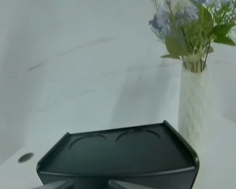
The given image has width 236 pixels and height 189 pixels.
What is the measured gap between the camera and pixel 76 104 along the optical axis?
35.9 cm

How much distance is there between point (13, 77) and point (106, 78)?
37.1 cm

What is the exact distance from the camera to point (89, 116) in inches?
14.37

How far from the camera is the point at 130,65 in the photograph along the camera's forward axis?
35.8 cm

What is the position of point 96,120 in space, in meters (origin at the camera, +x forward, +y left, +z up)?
(0.367, 0.072, -0.087)

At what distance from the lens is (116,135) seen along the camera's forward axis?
8.65 inches

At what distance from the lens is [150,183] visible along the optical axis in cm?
11.0

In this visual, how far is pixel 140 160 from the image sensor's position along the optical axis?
0.461ft

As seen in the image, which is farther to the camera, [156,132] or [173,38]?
[156,132]

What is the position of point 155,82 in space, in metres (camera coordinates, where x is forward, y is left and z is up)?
(0.366, -0.116, 0.040)

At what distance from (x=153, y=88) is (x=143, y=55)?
10.5cm

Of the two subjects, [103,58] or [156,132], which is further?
[103,58]

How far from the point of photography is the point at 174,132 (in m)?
0.183

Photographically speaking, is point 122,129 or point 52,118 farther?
point 52,118

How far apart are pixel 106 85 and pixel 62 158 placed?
9.94 inches

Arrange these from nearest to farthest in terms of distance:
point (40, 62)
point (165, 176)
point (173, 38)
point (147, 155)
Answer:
point (165, 176) → point (147, 155) → point (173, 38) → point (40, 62)

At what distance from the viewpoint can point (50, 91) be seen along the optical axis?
1.148 ft

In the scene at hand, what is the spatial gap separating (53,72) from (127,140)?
32.2 cm

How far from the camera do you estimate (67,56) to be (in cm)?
34.5

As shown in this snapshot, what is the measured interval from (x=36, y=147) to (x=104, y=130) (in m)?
0.321

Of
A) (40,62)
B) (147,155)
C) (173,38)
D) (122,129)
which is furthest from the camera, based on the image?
(40,62)

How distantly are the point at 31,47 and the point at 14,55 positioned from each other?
0.294 feet

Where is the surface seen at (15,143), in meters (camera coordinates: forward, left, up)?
(0.356, 0.501, -0.215)
